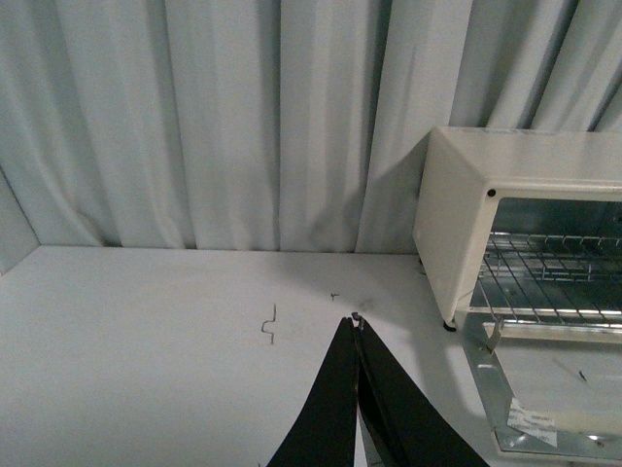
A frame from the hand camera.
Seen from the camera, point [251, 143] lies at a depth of 511 mm.
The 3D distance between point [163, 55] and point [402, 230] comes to 392 mm.
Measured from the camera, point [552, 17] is 436 mm away.
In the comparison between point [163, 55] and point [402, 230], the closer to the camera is point [163, 55].
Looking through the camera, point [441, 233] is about 452 mm away.
